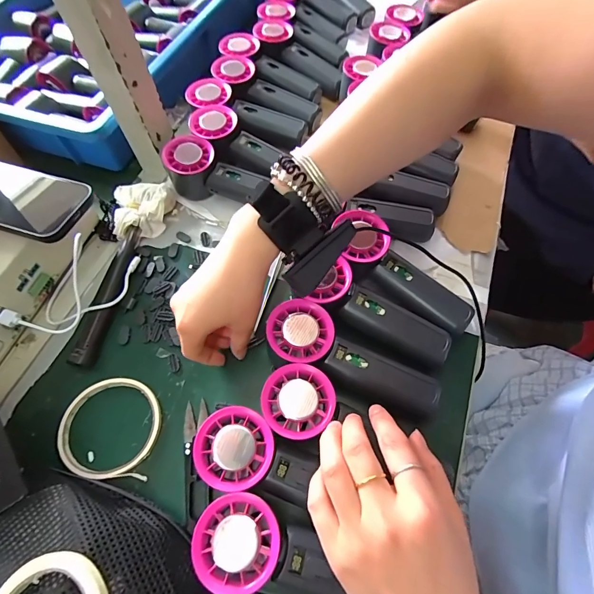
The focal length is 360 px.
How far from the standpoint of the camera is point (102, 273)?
400mm

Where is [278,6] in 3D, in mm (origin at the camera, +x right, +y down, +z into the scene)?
(-29, -445, 552)

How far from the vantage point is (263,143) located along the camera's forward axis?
1.427 feet

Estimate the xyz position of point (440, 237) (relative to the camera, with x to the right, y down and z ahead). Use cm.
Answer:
(16.4, -6.8, 41.1)

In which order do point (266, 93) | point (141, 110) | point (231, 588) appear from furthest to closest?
point (266, 93) > point (141, 110) > point (231, 588)

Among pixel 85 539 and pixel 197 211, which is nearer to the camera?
pixel 85 539

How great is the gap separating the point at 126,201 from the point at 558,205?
602 mm

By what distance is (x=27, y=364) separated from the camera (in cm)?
35.6

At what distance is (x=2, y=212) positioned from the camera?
404 millimetres

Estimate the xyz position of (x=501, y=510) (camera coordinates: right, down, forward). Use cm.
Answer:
(17.8, 18.5, 31.3)

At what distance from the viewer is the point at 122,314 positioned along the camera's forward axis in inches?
14.72

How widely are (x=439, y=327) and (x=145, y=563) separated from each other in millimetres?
299

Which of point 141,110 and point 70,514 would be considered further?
point 141,110

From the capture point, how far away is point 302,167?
0.254m

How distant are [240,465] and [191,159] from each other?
0.325m

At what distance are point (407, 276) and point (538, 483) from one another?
0.685 feet

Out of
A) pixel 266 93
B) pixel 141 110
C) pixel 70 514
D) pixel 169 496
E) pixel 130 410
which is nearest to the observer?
pixel 70 514

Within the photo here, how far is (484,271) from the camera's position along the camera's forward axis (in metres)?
0.389

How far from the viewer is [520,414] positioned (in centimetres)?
38.0

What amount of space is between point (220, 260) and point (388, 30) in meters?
0.469

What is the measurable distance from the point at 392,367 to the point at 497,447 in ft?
0.501

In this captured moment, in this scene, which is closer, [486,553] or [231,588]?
[231,588]

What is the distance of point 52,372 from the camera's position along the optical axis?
34.8cm
